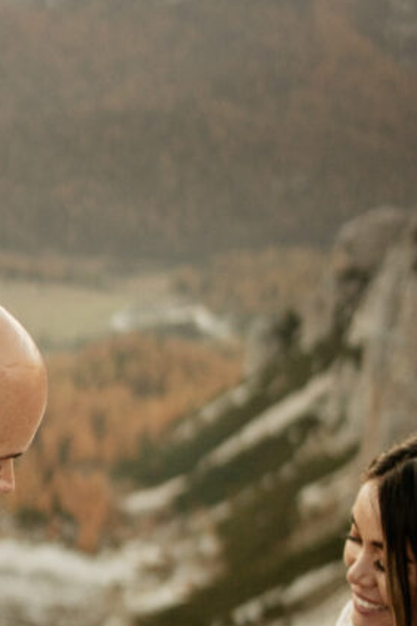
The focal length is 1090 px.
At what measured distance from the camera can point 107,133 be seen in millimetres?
27002

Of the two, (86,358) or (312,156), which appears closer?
(86,358)

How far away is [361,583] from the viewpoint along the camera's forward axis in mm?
2397

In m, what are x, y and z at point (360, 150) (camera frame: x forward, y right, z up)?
(27.58, 3.62, 3.85)

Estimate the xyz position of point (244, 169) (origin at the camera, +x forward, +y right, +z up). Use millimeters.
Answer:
(27299, 844, 3402)

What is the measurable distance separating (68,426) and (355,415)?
626 centimetres

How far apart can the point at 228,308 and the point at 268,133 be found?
499 cm

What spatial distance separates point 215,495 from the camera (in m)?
18.4

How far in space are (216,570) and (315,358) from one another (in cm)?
445

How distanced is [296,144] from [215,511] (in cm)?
1215

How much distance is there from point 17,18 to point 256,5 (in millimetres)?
6036

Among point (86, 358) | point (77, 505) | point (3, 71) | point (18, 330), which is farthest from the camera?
point (3, 71)

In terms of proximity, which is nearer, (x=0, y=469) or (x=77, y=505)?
(x=0, y=469)

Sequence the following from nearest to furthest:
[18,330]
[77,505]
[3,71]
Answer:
[18,330]
[77,505]
[3,71]

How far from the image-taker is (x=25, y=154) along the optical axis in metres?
26.2

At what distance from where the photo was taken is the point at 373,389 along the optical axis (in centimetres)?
1648

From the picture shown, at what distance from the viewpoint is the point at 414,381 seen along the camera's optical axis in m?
15.6

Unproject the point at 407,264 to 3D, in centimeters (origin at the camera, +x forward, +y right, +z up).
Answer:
(1718, 301, 70)

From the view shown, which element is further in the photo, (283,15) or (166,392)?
(283,15)

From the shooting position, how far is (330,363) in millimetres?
18898

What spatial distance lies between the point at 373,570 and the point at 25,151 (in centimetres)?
2466

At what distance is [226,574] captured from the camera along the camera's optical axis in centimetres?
1654

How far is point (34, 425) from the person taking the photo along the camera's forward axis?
7.14 feet
